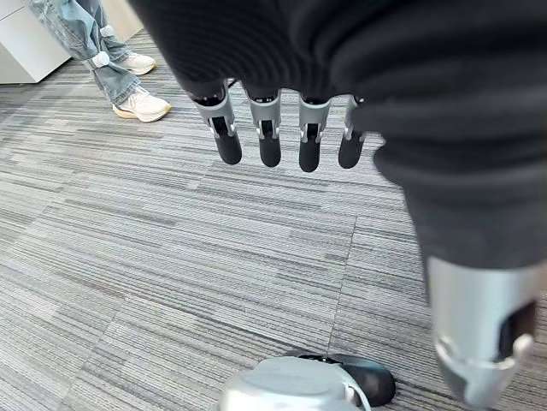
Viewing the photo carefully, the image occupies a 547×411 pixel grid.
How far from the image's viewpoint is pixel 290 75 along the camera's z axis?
81 millimetres

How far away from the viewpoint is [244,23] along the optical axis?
0.066m

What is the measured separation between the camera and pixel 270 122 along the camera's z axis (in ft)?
0.522

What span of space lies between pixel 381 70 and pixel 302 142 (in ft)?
0.401

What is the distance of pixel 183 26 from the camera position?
6.8 centimetres

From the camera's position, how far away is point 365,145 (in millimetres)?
621

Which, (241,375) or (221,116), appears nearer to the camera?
(221,116)

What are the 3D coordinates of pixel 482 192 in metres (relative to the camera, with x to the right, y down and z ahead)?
(0.040, -0.006, 0.053)

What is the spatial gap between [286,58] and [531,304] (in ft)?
0.287

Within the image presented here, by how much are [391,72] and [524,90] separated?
0.071 ft

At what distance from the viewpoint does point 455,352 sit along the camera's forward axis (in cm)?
7.5

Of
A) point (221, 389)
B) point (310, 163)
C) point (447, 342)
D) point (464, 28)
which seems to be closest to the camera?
point (464, 28)

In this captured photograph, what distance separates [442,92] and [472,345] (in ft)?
0.209

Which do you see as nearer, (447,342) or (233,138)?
(447,342)

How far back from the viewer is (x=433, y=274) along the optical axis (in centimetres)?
7.0

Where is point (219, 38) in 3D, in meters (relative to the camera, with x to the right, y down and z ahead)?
(-0.016, -0.048, 0.071)

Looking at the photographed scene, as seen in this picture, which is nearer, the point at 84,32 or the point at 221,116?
the point at 221,116

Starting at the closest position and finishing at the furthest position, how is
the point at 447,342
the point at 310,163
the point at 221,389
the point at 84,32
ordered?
the point at 447,342 → the point at 310,163 → the point at 221,389 → the point at 84,32

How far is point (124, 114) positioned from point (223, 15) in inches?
38.62

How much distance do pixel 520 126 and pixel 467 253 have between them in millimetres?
28

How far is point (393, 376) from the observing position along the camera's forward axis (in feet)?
1.263

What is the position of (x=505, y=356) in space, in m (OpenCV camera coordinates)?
(0.058, 0.035, 0.069)

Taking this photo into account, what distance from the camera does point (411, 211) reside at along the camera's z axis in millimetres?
67
